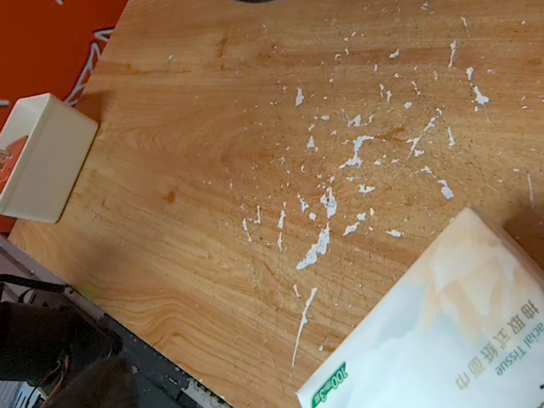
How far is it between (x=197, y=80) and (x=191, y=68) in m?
0.030

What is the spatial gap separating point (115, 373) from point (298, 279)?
270 mm

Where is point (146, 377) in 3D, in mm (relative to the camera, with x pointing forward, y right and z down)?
(463, -98, 131)

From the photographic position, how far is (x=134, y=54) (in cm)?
71.8

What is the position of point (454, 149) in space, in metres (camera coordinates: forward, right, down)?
(0.301, 0.123, -0.034)

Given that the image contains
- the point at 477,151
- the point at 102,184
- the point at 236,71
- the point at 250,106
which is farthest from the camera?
the point at 102,184

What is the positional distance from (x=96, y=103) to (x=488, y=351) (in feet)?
2.212

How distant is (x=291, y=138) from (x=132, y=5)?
0.507 m

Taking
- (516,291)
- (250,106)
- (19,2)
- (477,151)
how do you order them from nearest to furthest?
(516,291)
(477,151)
(250,106)
(19,2)

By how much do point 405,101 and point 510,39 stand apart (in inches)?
3.43

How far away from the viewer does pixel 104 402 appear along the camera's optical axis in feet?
0.328

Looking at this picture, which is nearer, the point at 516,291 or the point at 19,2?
the point at 516,291

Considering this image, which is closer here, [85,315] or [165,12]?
[85,315]

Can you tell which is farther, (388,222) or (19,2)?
(19,2)

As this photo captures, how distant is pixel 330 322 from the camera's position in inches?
13.25

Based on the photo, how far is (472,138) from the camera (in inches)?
11.56

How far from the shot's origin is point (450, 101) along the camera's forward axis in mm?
314

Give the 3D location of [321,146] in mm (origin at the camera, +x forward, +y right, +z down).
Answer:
(392, 42, -45)

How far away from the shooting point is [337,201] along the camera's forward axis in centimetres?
36.3

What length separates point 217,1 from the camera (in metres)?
0.605

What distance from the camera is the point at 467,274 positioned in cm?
21.8

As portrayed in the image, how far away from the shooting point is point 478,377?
0.203 m

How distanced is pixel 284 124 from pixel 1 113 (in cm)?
54.1
